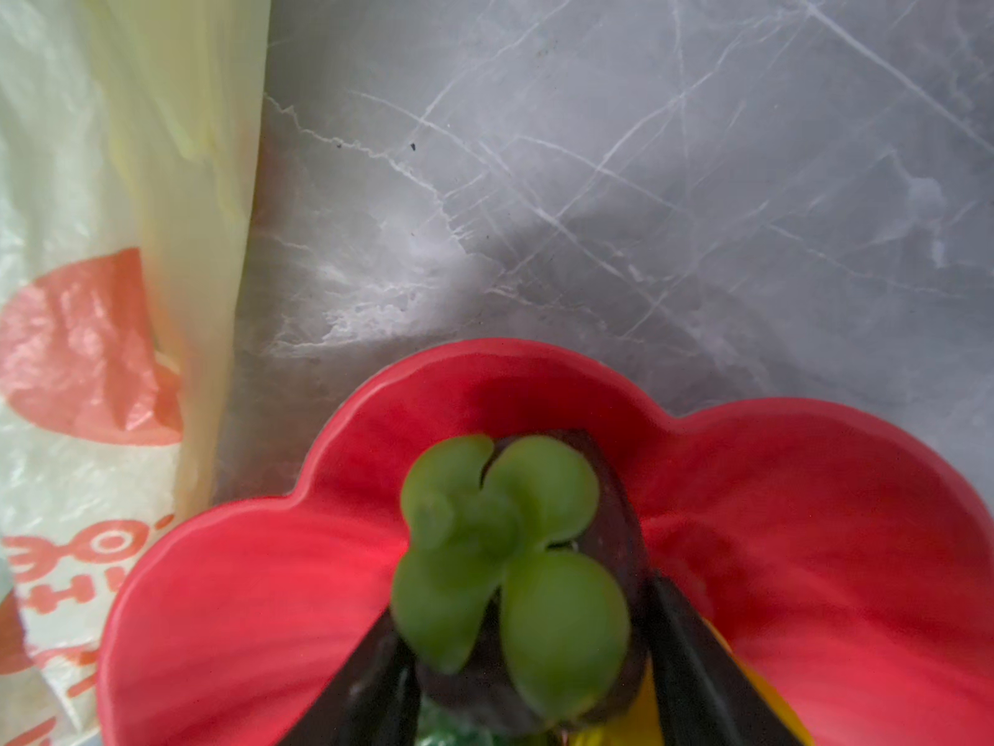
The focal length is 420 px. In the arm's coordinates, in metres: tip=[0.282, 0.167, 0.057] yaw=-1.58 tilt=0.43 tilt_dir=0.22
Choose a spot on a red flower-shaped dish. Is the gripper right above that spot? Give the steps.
Red flower-shaped dish: at (829, 542)
Where the gripper would land: (528, 603)
Gap right in the picture: about 0.077 m
Gap up in the picture: about 0.008 m
Picture right, in the arm's axes = (cos(yaw), sin(yaw)) = (cos(-1.58), sin(-1.58)) = (-0.009, -1.000)
Picture up, in the arm's axes = (-sin(yaw), cos(yaw)) = (1.000, -0.009)
Move = gap right * picture right + gap up * picture up = 0.077 * (-0.009, -1.000) + 0.008 * (1.000, -0.009) = (0.007, -0.077) m
Goal = tip + move = (0.282, 0.167) + (0.007, -0.077) = (0.289, 0.090) m
Length of the move = sqrt(0.007^2 + (-0.077)^2) = 0.077 m
Lined up (within 0.02 m)? 0.077 >= 0.02, so no
